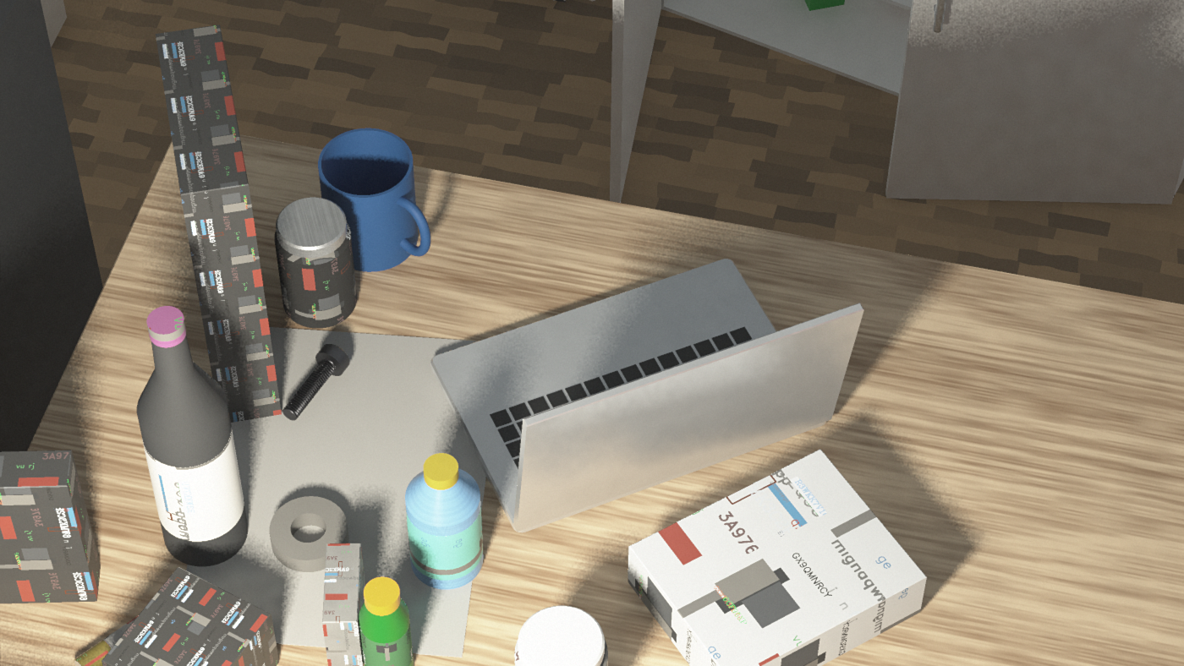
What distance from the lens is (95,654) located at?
7.358 ft

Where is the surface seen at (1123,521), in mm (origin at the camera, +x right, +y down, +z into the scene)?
(482, 171, 2362)

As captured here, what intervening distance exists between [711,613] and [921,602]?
195 mm

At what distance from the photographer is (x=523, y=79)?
359.6 centimetres

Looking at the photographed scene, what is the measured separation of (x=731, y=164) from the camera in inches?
137.71

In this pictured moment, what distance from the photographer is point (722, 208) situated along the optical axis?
344.8cm

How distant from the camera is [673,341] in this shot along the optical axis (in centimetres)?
247.5

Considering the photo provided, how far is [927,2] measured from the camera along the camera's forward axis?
10.434 feet

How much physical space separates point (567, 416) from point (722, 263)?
15.84 inches

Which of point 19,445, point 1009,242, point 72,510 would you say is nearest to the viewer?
point 72,510

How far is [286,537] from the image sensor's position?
91.39 inches

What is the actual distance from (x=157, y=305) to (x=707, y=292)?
53.1 cm

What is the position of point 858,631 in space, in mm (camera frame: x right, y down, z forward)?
(231, 259, 2257)

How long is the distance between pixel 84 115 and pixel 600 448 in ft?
4.96

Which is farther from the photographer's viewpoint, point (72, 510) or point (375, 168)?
point (375, 168)

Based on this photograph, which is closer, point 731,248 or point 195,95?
point 195,95

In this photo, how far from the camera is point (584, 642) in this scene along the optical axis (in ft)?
7.08
